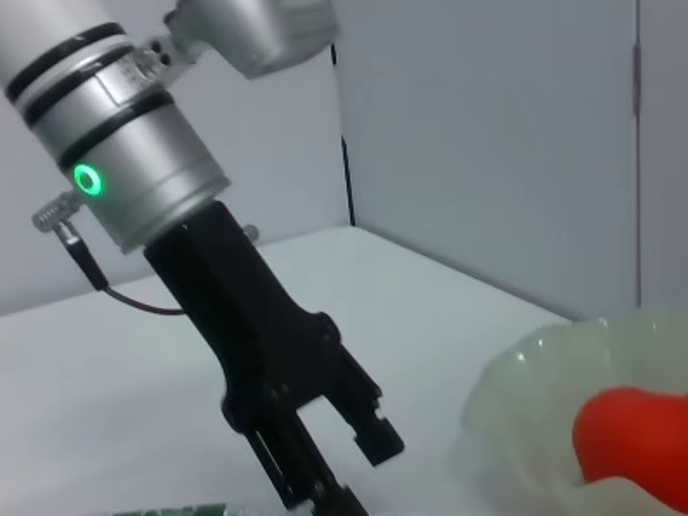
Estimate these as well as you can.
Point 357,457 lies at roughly 62.9 centimeters from the camera.
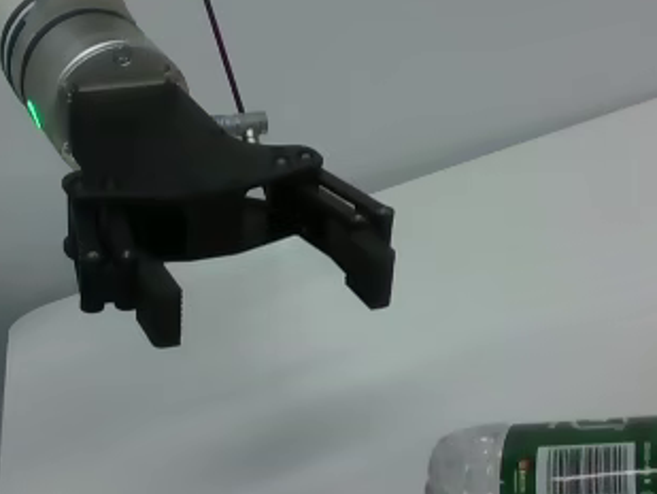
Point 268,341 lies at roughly 72.1 centimeters from the camera.
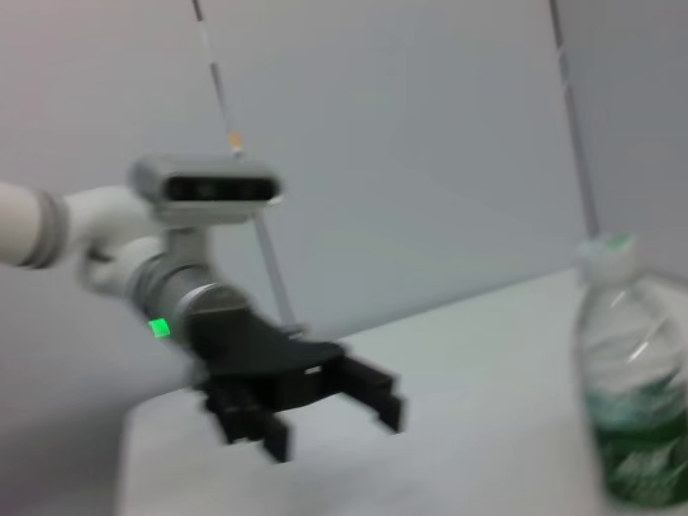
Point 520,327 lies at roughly 77.3 centimeters from the camera.
